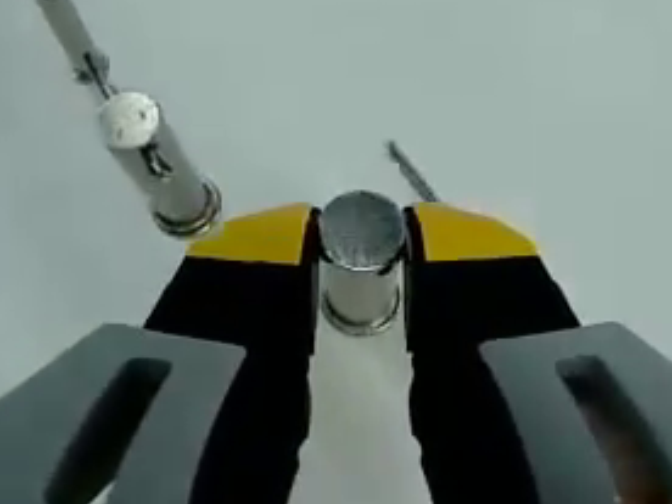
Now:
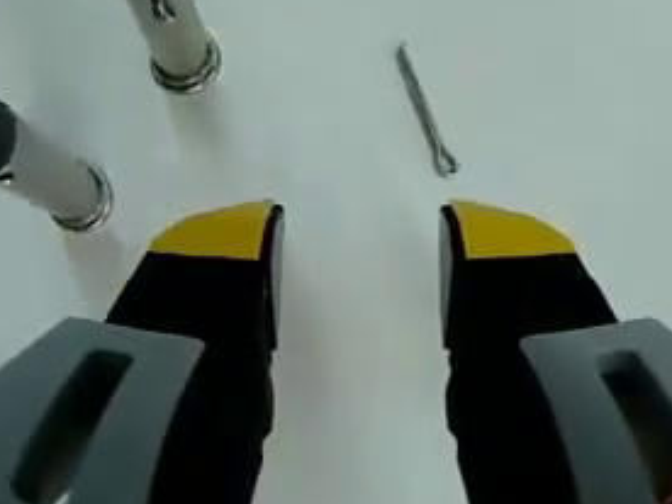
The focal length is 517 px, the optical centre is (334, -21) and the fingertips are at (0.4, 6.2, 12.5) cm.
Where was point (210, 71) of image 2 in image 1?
[214, 211]
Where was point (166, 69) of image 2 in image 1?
[170, 217]
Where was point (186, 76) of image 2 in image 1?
[191, 221]
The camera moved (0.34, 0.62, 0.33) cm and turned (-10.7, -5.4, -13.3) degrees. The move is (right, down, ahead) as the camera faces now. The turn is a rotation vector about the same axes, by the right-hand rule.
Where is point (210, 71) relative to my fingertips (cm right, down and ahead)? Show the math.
Match in image 1: (214, 211)
Lens distortion: too large to triangulate
Depth by eye ≈ 17.7 cm
Right of the camera ≈ -4.4 cm
Down from the camera ≈ 3.3 cm
Offset = (right, down, depth) − fingertips = (-4.4, 3.3, 17.7) − (0.4, 6.2, 12.5) = (-4.8, -2.9, 5.2) cm
Between the fingers? no
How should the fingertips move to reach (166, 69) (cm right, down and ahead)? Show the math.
Match in image 1: (170, 217)
Lens distortion: too large to triangulate
Depth by eye ≈ 16.8 cm
Right of the camera ≈ -5.7 cm
Down from the camera ≈ 3.1 cm
Offset = (right, down, depth) − fingertips = (-5.7, 3.1, 16.8) − (0.4, 6.2, 12.5) = (-6.1, -3.1, 4.3) cm
Between the fingers? no
